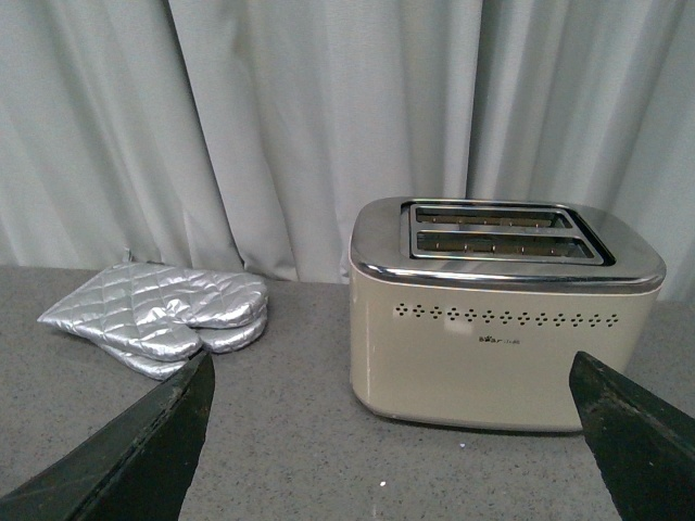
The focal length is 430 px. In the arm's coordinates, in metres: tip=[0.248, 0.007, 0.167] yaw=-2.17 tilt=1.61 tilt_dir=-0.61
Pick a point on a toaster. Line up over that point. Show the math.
Toaster: at (501, 314)
Going straight down, the gripper lands: below the picture
Error right in the picture ≈ 0.105 m
Error up in the picture ≈ 0.195 m
Picture right, in the arm's axes = (cos(yaw), sin(yaw)) = (cos(-2.17), sin(-2.17)) = (-0.564, -0.826)
Picture up, in the arm's axes = (-sin(yaw), cos(yaw)) = (0.826, -0.564)
Move = error right × picture right + error up × picture up = 0.105 × (-0.564, -0.826) + 0.195 × (0.826, -0.564) = (0.102, -0.197) m
Goal = tip + move = (0.248, 0.007) + (0.102, -0.197) = (0.350, -0.190) m
Distance to move = √(0.102² + (-0.197)²) = 0.222 m
Lined up to begin with (within 0.02 m)? 0.222 ≥ 0.02, so no
